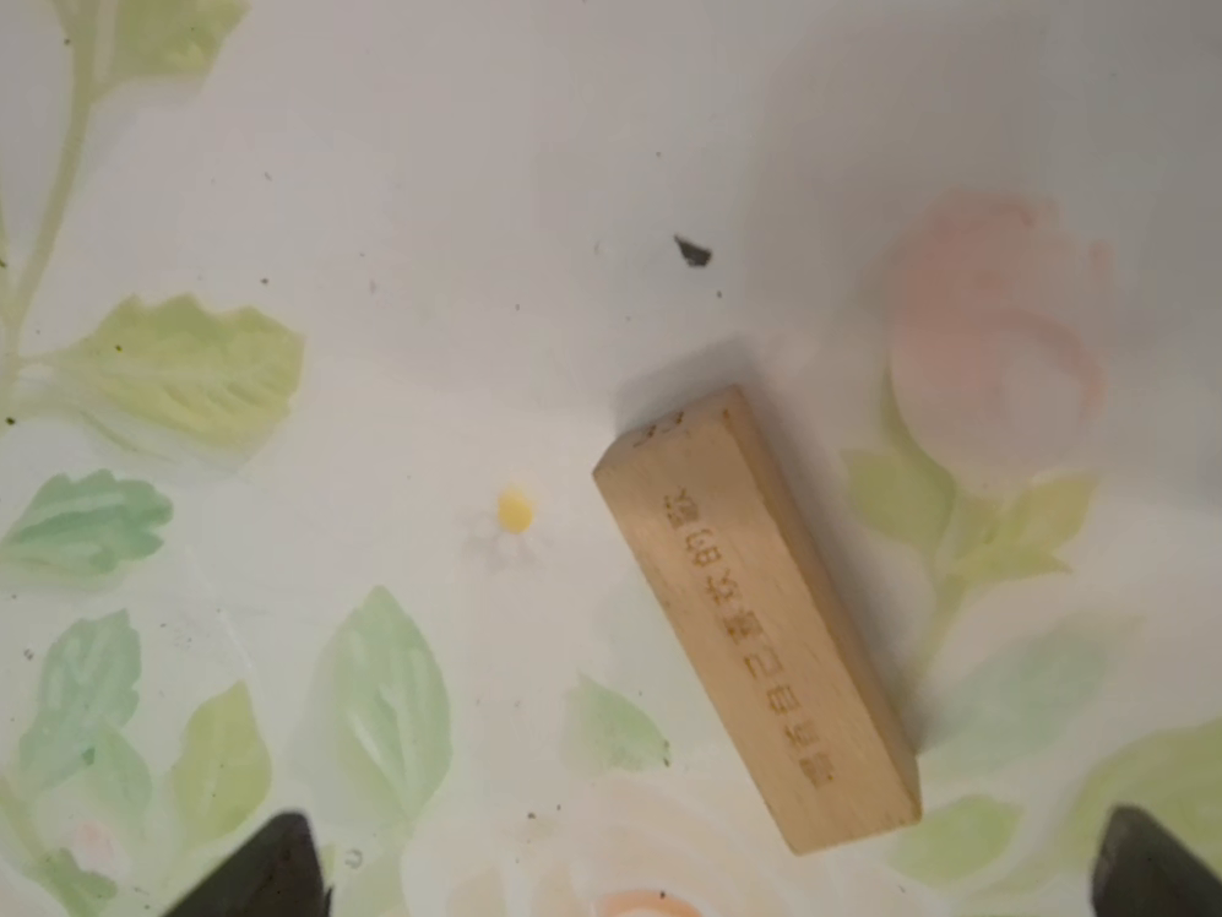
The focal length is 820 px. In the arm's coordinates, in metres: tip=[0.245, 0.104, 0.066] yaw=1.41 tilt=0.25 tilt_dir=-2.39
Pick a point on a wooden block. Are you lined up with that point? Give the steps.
Wooden block: at (689, 478)
Going straight down, the gripper lands at: (766, 600)
Offset right in the image ~ -0.013 m
Offset up in the image ~ 0.020 m
Image right, in the arm's axes = (cos(yaw), sin(yaw)) = (cos(1.41), sin(1.41)) = (0.160, 0.987)
Image up, in the arm's axes = (-sin(yaw), cos(yaw)) = (-0.987, 0.160)
Move = offset right * image right + offset up * image up = -0.013 * (0.160, 0.987) + 0.020 * (-0.987, 0.160) = (-0.022, -0.010) m
Target = tip + move = (0.245, 0.104) + (-0.022, -0.010) = (0.223, 0.094) m
Length of the move = sqrt((-0.022)**2 + (-0.010)**2) = 0.024 m
Lined up (within 0.02 m)? 0.024 >= 0.02, so no
